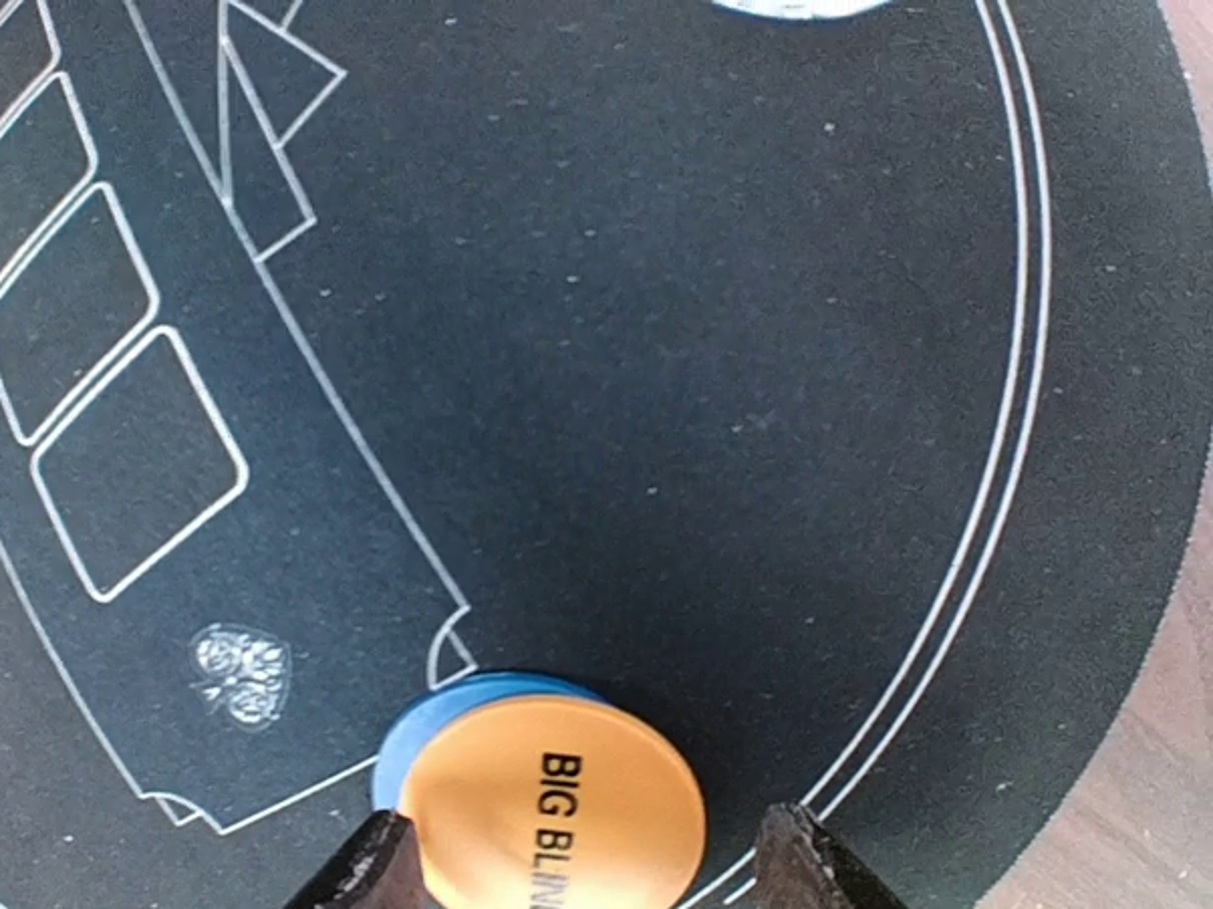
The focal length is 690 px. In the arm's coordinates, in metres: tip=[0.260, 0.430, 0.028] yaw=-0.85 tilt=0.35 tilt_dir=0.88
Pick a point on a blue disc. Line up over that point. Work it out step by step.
Blue disc: pixel (432, 714)
Going straight down, the gripper lands at: (588, 846)
Offset right in the picture: about -0.024 m
Offset up in the picture: about 0.018 m
Picture right, in the arm's axes = (cos(yaw), sin(yaw)) = (cos(-0.85), sin(-0.85)) = (0.660, -0.751)
Picture up, in the arm's axes = (-sin(yaw), cos(yaw)) = (0.751, 0.660)
Move = offset right * picture right + offset up * picture up = -0.024 * (0.660, -0.751) + 0.018 * (0.751, 0.660) = (-0.002, 0.030) m
New position = tip + move = (0.260, 0.430) + (-0.002, 0.030) = (0.258, 0.460) m
Distance to move = sqrt((-0.002)^2 + 0.030^2) = 0.030 m
Lined up before the move (within 0.02 m)? 0.030 >= 0.02, so no
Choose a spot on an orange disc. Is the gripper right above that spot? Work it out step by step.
Orange disc: pixel (561, 821)
Going straight down, the gripper lands at: (588, 846)
Offset right in the picture: about -0.004 m
Offset up in the picture: about 0.005 m
Picture right, in the arm's axes = (cos(yaw), sin(yaw)) = (cos(-0.85), sin(-0.85)) = (0.660, -0.751)
Picture up, in the arm's axes = (-sin(yaw), cos(yaw)) = (0.751, 0.660)
Move = offset right * picture right + offset up * picture up = -0.004 * (0.660, -0.751) + 0.005 * (0.751, 0.660) = (0.001, 0.006) m
New position = tip + move = (0.260, 0.430) + (0.001, 0.006) = (0.261, 0.436) m
Distance to move = sqrt(0.001^2 + 0.006^2) = 0.006 m
Lined up (within 0.02 m)? 0.006 < 0.02, so yes
